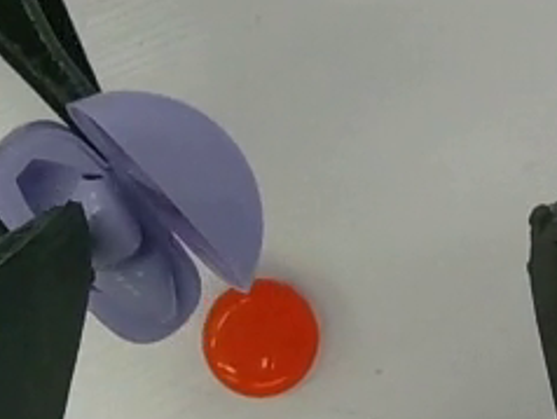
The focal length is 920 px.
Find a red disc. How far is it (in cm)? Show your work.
Location: (260, 340)
Edges: (260, 279), (260, 396)
Size in pixels = 396 − 279 = 117 px
True size ≈ 4.8 cm
Depth = focal length × true size / size in pixels = 920 × 4.8 / 117 = 37.7 cm
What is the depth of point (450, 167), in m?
0.415
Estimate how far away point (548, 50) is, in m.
0.428
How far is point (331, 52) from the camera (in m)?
0.415
